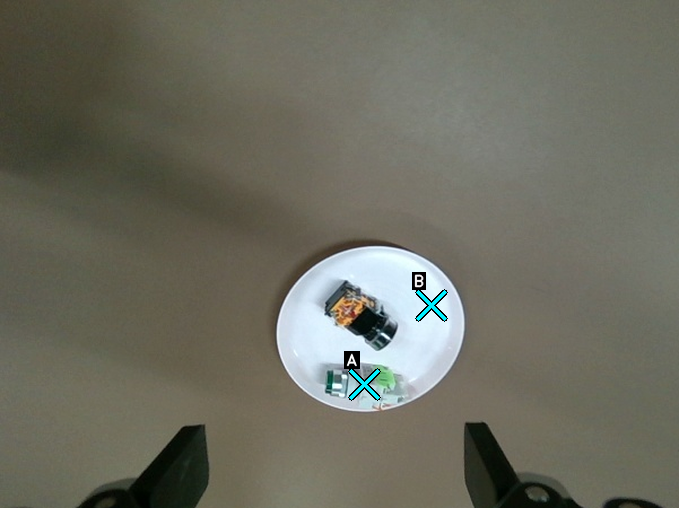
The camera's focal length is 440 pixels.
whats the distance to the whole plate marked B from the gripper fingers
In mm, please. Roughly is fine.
283 millimetres.
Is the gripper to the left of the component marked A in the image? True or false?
True.
